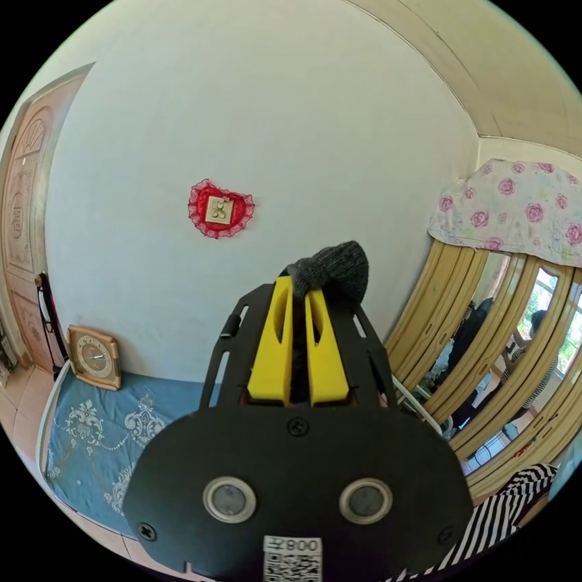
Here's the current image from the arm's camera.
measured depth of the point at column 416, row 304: 1.228m
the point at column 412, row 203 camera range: 0.955m
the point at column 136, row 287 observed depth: 0.714m
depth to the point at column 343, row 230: 0.906m
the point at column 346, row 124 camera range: 0.656m
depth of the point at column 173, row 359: 0.937m
